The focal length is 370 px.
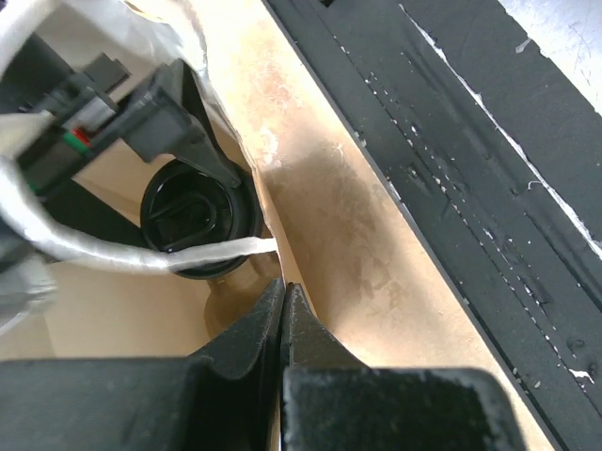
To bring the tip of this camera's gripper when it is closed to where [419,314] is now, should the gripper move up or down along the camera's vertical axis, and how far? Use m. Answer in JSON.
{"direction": "down", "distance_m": 0.051}

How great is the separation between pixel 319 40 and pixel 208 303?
28.1 cm

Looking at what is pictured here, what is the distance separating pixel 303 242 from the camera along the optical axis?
389mm

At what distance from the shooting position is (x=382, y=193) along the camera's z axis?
33.6cm

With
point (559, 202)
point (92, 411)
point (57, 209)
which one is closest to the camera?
point (92, 411)

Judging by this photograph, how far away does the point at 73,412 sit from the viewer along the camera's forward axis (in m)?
0.03

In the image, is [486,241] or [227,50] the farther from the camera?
[227,50]

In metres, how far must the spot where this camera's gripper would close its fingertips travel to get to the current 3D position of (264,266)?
0.21

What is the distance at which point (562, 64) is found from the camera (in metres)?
0.25

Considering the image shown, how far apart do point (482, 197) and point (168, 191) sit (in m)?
0.23

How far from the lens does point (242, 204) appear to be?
239 millimetres

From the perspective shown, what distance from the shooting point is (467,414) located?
0.101 feet

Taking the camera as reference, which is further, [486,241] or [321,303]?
[321,303]

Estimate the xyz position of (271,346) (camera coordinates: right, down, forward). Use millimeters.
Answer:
(-8, 27, 84)

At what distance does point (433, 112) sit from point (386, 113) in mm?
43

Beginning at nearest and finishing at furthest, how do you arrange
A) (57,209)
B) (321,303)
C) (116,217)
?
(57,209)
(116,217)
(321,303)

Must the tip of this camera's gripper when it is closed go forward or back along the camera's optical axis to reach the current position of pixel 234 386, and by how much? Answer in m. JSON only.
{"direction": "back", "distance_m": 0.106}

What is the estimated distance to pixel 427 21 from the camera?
296 mm

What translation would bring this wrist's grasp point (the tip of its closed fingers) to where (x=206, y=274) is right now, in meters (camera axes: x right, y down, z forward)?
(-0.060, 0.007, 0.100)

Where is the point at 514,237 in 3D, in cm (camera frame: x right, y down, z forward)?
(15.6, 0.7, 27.3)

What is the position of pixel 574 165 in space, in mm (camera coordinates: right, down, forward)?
(182, -43, 247)

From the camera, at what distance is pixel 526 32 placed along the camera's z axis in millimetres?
257

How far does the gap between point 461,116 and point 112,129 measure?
0.25 m

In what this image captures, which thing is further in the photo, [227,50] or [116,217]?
[227,50]

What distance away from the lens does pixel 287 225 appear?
399mm

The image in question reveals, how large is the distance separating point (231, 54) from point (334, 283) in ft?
0.96

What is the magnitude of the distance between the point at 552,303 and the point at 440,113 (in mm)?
167
